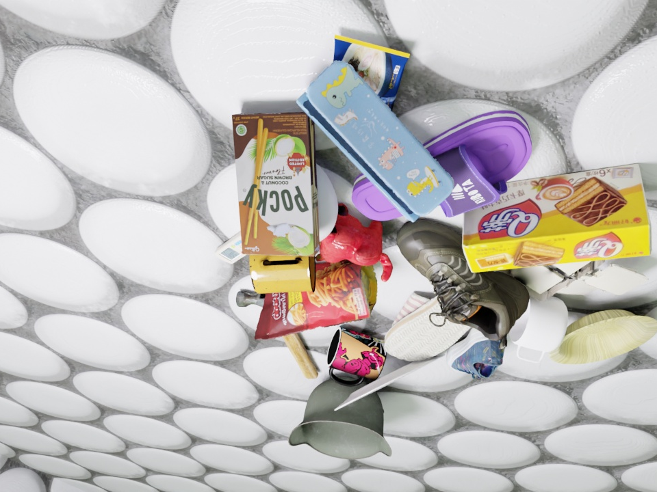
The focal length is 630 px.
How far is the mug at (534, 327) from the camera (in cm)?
104.8
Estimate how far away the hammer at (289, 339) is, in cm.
128.7
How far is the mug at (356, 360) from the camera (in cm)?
124.9
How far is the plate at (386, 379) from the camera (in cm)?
123.7
